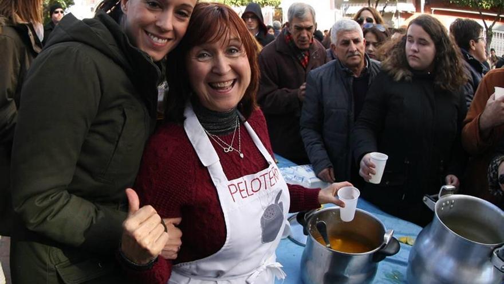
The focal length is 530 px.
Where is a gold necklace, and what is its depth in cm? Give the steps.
Pixel: (228, 146)
Edge pixels: (203, 129), (241, 143)
Span in pixels = sqrt((241 - 203)^2 + (143 - 129)^2) = 40 px
Physical span: about 9.9 cm
Depth = focal length * physical span / span in pixels = 530 * 9.9 / 40 = 131.2 cm
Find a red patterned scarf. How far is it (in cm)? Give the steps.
Pixel: (296, 50)
Edge pixels: (283, 28), (307, 65)
Span in pixels = sqrt((307 - 283)^2 + (65 - 28)^2) = 44 px
Physical span: about 21.1 cm
Depth = focal length * physical span / span in pixels = 530 * 21.1 / 44 = 254.2 cm
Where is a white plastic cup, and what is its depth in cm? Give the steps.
Pixel: (349, 202)
Edge pixels: (346, 221), (349, 186)
Span in pixels = sqrt((349 - 346)^2 + (221 - 186)^2) = 35 px
Physical span: about 9.3 cm
Depth = focal length * physical span / span in pixels = 530 * 9.3 / 35 = 140.8 cm
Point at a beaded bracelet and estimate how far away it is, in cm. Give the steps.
Pixel: (133, 264)
Edge pixels: (117, 253), (152, 267)
Span in pixels = sqrt((152 - 117)^2 + (267 - 253)^2) = 38 px
Physical span: about 7.9 cm
Depth = focal length * physical span / span in pixels = 530 * 7.9 / 38 = 110.2 cm
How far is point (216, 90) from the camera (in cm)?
128.3
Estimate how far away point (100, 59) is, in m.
1.111
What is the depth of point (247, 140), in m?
1.365
